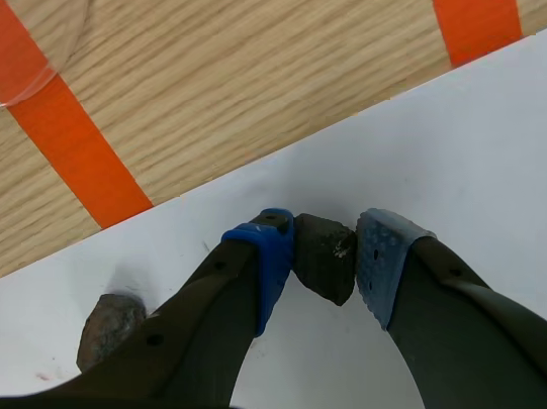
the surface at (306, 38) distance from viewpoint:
10.6 centimetres.
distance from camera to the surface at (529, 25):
10.2 centimetres.
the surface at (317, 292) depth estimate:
13.6 centimetres.
